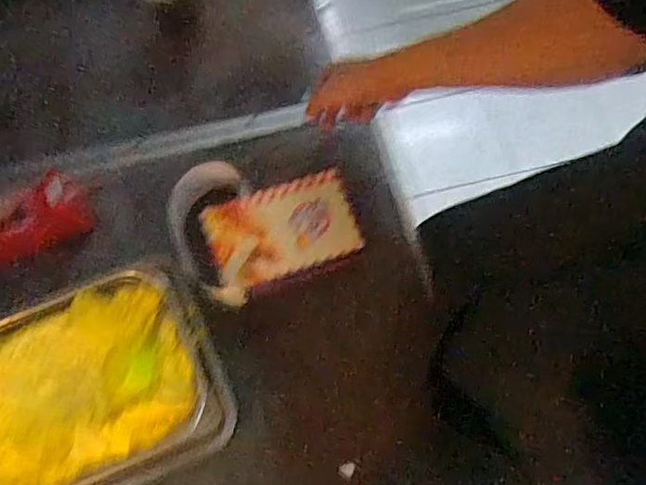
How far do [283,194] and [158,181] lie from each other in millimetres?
206

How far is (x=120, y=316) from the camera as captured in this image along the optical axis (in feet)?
2.212

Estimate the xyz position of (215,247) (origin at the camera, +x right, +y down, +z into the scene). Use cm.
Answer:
(-13.1, 0.6, 68.2)

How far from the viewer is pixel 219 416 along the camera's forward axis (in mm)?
658

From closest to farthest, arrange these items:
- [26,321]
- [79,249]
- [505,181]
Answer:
[505,181] < [26,321] < [79,249]

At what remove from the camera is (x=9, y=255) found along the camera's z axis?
70.8 centimetres

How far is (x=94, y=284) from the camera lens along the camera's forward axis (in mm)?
667

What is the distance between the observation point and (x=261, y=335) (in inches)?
26.83

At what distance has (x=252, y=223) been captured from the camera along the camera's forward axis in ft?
2.258

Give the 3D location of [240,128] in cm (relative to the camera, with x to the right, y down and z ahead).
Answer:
(-11.9, -16.3, 81.3)

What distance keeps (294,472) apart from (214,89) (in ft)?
1.723

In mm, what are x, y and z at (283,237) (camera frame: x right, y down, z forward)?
(-49, -6, 687)

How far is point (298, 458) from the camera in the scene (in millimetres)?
662

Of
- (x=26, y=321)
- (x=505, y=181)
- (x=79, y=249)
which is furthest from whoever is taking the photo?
(x=79, y=249)

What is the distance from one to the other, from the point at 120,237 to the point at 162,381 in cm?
21.7

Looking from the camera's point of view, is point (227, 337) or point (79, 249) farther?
point (79, 249)

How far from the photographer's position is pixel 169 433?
0.633 meters

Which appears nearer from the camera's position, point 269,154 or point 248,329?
point 248,329

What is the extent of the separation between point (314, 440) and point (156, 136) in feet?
1.545

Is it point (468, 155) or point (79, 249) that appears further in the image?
point (79, 249)

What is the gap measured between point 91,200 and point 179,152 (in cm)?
13.8

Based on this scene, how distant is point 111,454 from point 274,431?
0.622ft

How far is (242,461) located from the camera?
25.90 inches
